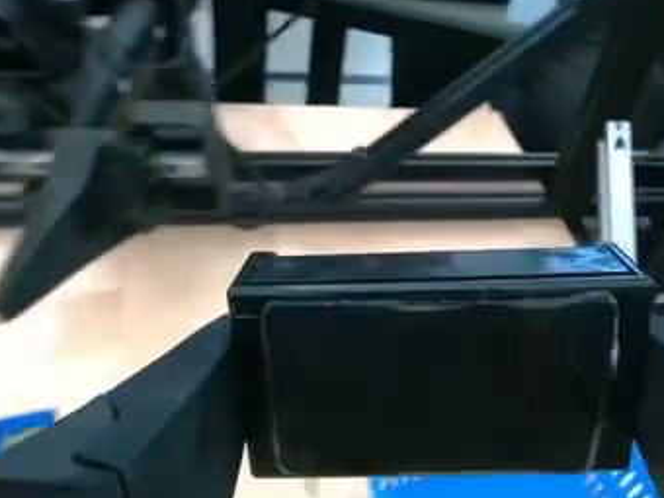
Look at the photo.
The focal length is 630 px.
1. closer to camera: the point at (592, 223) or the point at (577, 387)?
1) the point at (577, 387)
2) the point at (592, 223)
1) the point at (577, 387)
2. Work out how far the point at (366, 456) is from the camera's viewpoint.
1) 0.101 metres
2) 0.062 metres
1) 0.101 metres
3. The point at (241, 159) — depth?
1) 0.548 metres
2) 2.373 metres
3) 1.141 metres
1) 0.548 metres
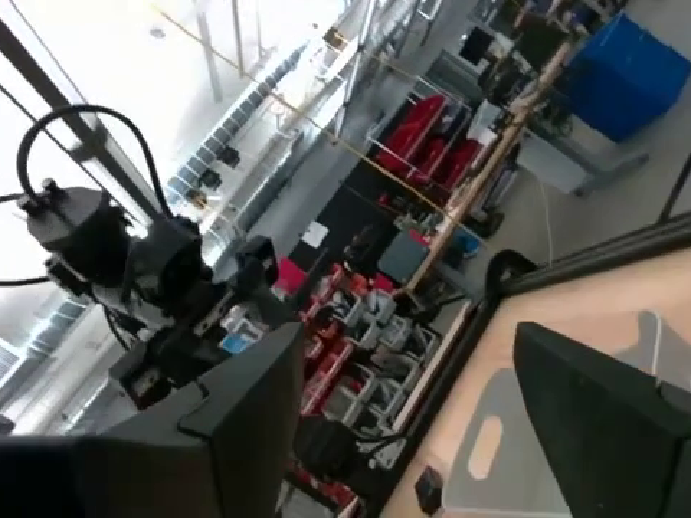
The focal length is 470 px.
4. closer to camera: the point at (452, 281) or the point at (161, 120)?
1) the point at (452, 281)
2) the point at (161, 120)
1) the point at (452, 281)
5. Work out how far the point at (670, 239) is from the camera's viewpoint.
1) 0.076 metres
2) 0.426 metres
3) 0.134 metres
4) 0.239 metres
2) 0.426 metres
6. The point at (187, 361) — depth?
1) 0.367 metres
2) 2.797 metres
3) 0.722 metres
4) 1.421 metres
1) 0.367 metres
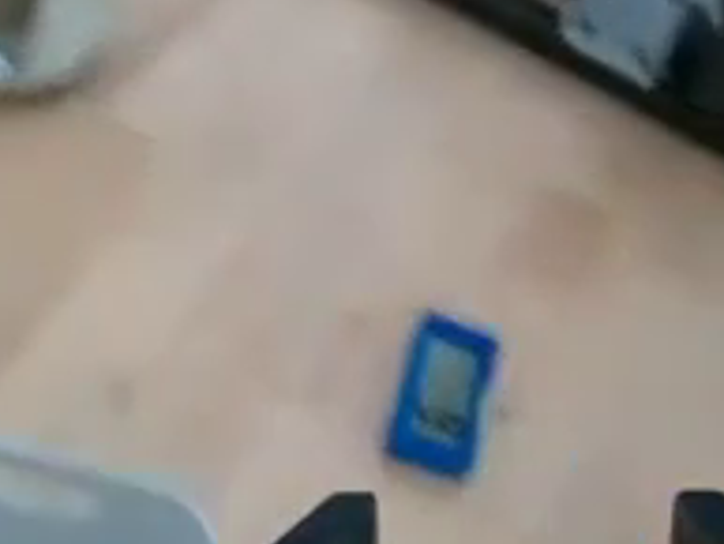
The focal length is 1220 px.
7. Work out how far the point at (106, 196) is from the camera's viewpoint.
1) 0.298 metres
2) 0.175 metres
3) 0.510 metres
3) 0.510 metres
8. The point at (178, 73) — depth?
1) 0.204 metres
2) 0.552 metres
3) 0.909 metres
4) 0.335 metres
2) 0.552 metres
